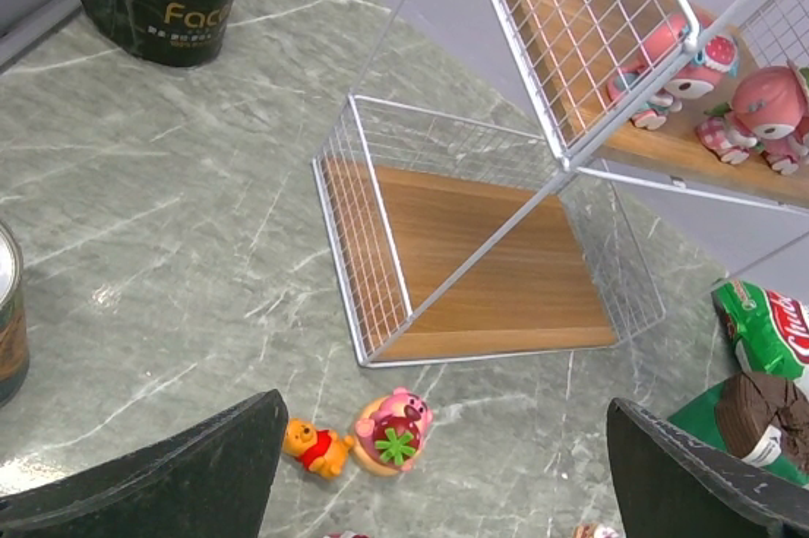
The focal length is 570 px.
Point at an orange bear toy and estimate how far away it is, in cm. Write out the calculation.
Pixel: (319, 449)
Endpoints: (307, 470), (321, 430)
Size in the image = √((321 - 307)² + (470 - 430)²) = 42 px
Actual size ≈ 2.7 cm
Distance = focal length · actual size / size in the image = 570 · 2.7 / 42 = 36.6 cm
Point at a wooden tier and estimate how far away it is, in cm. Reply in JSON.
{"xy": [558, 59], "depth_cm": 28.5}
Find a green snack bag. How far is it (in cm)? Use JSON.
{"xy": [781, 336], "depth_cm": 69.4}
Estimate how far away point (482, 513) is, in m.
0.45
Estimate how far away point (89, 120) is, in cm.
40.3
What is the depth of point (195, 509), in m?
0.10
